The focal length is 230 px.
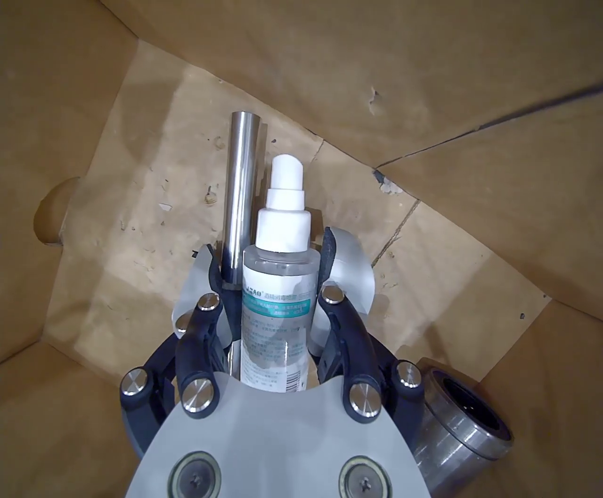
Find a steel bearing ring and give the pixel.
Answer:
(464, 419)

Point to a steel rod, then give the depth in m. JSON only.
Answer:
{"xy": [242, 180], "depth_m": 0.106}

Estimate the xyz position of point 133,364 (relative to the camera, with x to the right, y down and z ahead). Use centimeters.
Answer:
(-10.9, 8.7, 15.7)

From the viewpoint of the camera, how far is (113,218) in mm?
136

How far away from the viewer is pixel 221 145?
0.12 m

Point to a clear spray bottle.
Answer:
(277,302)

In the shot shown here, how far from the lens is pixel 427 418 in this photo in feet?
0.38

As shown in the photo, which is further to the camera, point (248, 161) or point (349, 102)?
point (248, 161)

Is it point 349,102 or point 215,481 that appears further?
point 349,102

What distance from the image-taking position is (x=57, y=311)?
151mm

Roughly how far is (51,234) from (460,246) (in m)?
0.24

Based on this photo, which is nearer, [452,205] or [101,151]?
[452,205]

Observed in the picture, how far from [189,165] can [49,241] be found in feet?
0.33

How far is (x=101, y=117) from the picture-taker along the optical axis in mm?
120

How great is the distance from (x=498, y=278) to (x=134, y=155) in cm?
22.8

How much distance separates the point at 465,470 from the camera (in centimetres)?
10.6

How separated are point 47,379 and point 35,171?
136 millimetres

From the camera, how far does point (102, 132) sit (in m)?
0.13

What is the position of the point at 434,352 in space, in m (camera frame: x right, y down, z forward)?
(0.095, 0.073, 0.142)

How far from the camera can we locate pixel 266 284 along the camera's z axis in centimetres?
9.7
